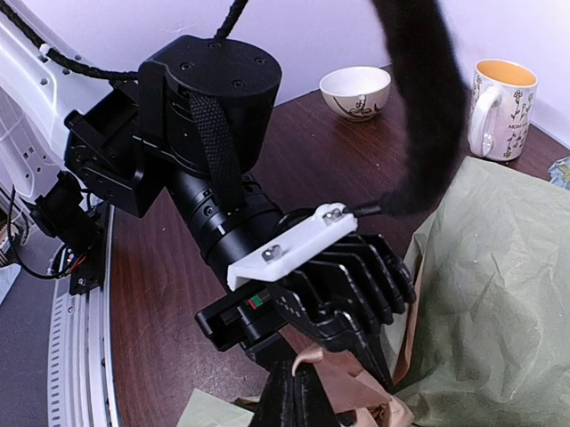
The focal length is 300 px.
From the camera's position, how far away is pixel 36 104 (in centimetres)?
14.8

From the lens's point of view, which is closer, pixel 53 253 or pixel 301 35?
pixel 53 253

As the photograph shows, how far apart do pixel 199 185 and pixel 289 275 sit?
0.353 ft

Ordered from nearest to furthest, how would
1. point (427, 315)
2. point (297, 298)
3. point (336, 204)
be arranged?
point (297, 298), point (336, 204), point (427, 315)

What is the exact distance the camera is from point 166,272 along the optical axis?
0.360m

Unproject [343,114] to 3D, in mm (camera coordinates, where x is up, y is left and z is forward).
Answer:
(155, -86, 458)

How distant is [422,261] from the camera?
239mm

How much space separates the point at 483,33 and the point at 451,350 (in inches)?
21.38

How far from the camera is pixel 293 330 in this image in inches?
10.76

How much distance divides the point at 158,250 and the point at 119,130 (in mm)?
249

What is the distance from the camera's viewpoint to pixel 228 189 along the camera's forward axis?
149mm

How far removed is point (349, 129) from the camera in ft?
1.535

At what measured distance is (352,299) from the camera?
0.079 m

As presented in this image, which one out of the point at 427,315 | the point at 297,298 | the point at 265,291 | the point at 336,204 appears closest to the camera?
the point at 297,298

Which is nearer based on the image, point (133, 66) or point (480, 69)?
point (480, 69)

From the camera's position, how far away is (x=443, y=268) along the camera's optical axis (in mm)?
225

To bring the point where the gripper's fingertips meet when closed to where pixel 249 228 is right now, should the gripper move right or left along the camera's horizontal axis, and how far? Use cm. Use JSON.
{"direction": "left", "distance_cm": 2.3}

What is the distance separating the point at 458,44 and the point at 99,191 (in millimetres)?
650

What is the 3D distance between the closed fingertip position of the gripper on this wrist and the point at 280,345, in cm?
4.6

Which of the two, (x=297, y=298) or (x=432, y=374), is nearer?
(x=297, y=298)

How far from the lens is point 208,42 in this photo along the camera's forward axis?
0.137 m

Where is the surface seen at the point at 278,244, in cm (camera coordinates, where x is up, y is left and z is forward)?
(-1.1, 0.4, 10.6)

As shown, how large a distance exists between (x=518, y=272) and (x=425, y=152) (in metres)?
0.265

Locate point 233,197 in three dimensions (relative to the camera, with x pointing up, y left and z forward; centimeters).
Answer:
(0.8, 2.9, 15.4)

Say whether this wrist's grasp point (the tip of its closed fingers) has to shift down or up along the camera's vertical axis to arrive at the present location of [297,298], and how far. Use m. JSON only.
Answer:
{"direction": "up", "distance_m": 0.030}

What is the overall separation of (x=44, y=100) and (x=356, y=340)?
0.221 metres

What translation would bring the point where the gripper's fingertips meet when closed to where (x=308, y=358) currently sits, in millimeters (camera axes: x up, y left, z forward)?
(7, -5, -3)
